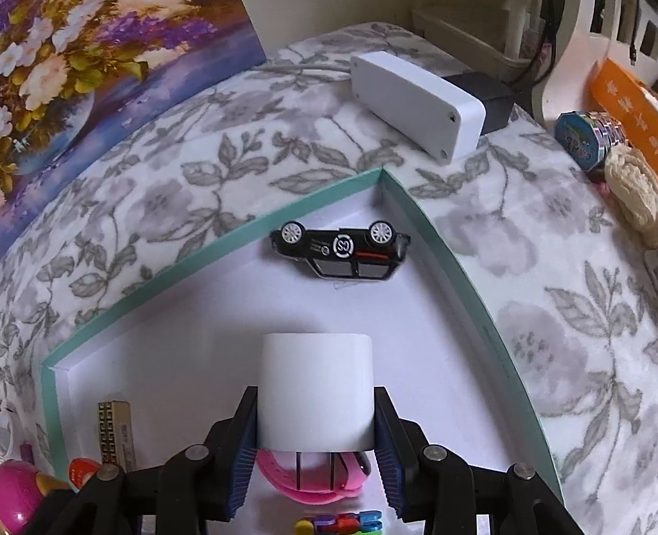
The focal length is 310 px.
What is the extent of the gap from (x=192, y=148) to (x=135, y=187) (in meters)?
0.067

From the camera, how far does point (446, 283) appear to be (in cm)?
15.4

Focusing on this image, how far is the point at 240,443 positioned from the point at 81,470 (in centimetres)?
14.8

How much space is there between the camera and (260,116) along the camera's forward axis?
0.258 metres

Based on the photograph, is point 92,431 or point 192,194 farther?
point 192,194

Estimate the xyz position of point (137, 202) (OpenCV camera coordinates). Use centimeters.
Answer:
(-17.4, -6.6, 24.1)

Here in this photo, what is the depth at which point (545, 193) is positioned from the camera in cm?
18.5

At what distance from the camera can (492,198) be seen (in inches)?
7.37

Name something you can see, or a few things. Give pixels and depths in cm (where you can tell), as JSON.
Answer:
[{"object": "tray", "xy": [451, 280], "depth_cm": 14.9}, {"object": "black toy car", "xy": [342, 250], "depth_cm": 15.0}, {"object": "white plug adapter", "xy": [316, 391], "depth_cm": 9.5}, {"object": "pink bracelet", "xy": [306, 486]}, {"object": "white box", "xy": [417, 105], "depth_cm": 18.8}]

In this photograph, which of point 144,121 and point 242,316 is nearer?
point 242,316

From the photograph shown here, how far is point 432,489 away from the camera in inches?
2.39

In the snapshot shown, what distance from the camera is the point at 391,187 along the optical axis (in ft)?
0.561

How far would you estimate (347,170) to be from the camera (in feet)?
0.700

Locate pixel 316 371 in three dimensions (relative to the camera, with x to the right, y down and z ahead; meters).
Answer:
(-0.004, 0.035, 0.099)

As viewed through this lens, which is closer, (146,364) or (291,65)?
(146,364)

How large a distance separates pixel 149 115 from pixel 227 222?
23.8cm

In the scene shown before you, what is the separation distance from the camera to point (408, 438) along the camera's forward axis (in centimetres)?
8.2

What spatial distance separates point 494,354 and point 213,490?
130mm
